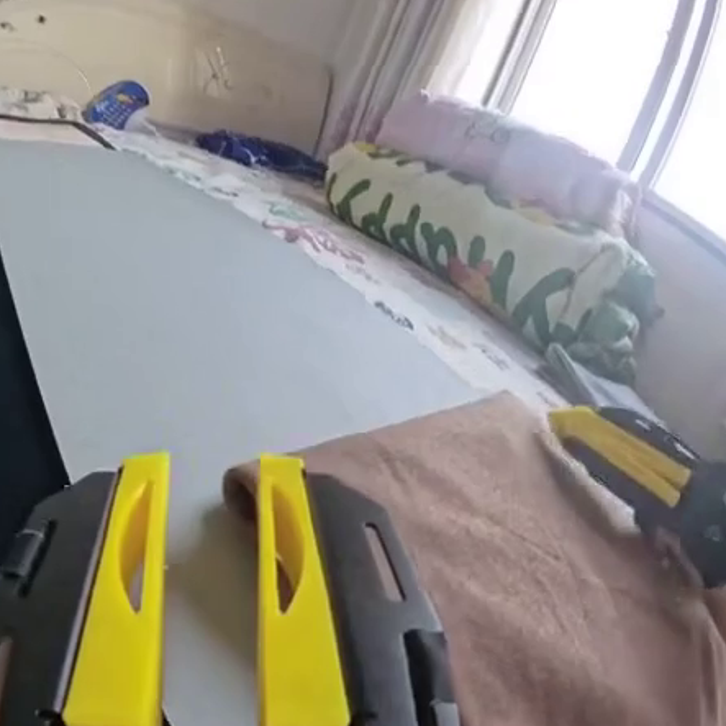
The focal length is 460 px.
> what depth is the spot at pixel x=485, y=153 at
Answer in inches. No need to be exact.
about 52 inches
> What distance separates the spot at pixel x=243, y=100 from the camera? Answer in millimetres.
about 2173 millimetres
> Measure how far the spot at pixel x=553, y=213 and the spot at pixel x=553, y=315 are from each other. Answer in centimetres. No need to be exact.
about 31 centimetres
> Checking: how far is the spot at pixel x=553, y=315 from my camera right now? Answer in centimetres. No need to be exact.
about 108 centimetres
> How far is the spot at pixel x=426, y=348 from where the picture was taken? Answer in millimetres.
about 625 millimetres
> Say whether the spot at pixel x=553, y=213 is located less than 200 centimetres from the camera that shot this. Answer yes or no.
yes
